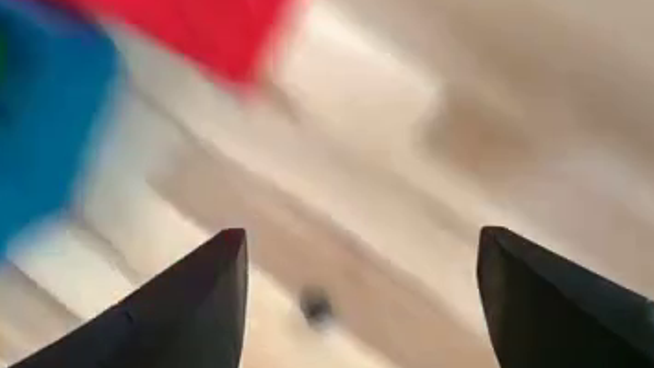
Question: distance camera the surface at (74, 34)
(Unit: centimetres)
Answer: About 26.5 cm.

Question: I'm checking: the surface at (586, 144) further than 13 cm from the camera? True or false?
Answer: True.

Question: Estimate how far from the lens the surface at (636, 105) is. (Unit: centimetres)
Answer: About 26.6 cm.

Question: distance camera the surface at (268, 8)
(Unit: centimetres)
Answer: About 28.9 cm.

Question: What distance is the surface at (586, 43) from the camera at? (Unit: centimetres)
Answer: About 26.5 cm.

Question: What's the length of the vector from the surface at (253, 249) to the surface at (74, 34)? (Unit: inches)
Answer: About 5.4 in.

